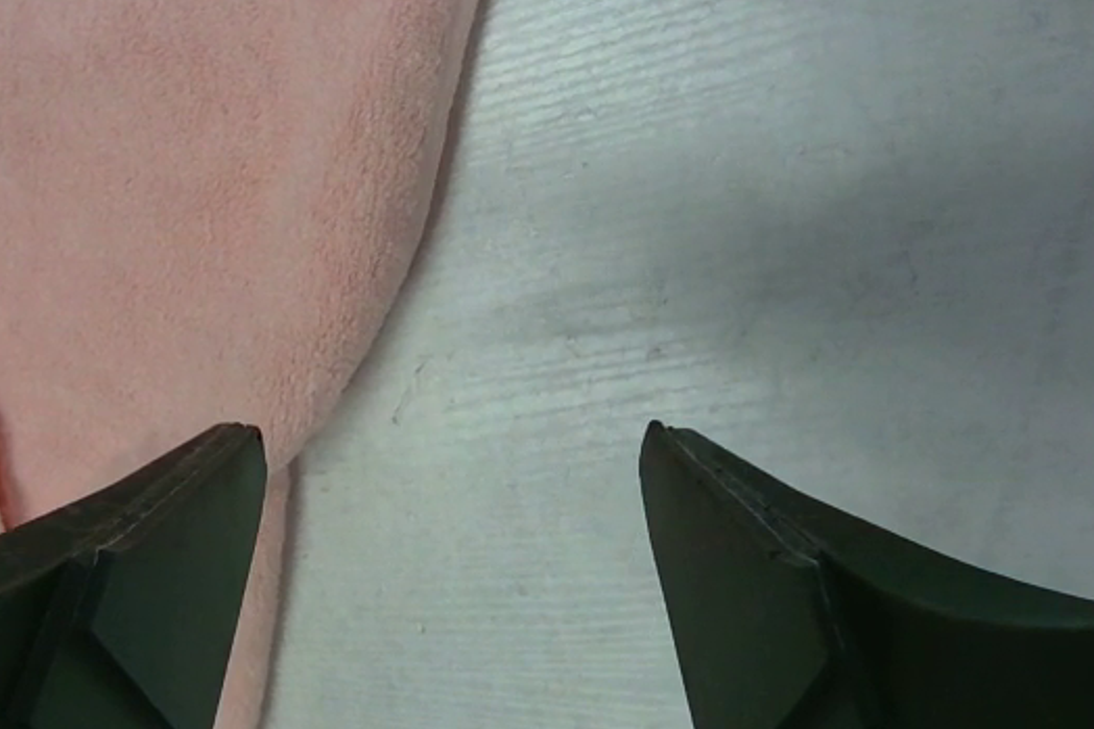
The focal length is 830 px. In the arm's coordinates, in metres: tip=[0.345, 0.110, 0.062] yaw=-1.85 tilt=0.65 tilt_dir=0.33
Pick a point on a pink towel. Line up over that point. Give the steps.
Pink towel: pixel (126, 80)
Spot straight below the gripper: (537, 331)
Error right in the image ≈ -0.120 m
Error up in the image ≈ 0.056 m
Image right, in the arm's axes = (cos(yaw), sin(yaw)) = (cos(-1.85), sin(-1.85)) = (-0.276, -0.961)
Image up, in the arm's axes = (-sin(yaw), cos(yaw)) = (0.961, -0.276)
Move = error right × image right + error up × image up = -0.120 × (-0.276, -0.961) + 0.056 × (0.961, -0.276) = (0.087, 0.100) m
Target = tip + move = (0.345, 0.110) + (0.087, 0.100) = (0.432, 0.210) m
Length of the move = √(0.087² + 0.100²) = 0.133 m
Lined up already (within 0.02 m)? 0.133 ≥ 0.02, so no
